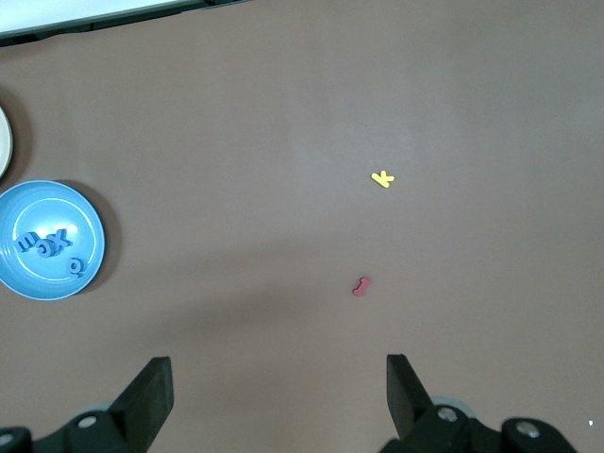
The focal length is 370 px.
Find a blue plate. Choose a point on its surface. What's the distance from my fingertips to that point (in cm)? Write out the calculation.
Where the fingertips would meet: pixel (279, 360), depth ≈ 16.4 cm
Blue plate: pixel (51, 228), depth ≈ 60.9 cm
Ahead = object depth − fingertip depth = 60.9 − 16.4 = 44.5 cm
Right of the fingertips ≈ -41.4 cm
Down from the fingertips ≈ -5.8 cm
Total distance = √(ahead² + right² + down²) = √(44.5² + (-41.4)² + (-5.8)²) = 61.1 cm
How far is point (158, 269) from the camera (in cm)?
61.7
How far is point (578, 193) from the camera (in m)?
0.602
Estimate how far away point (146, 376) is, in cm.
13.0
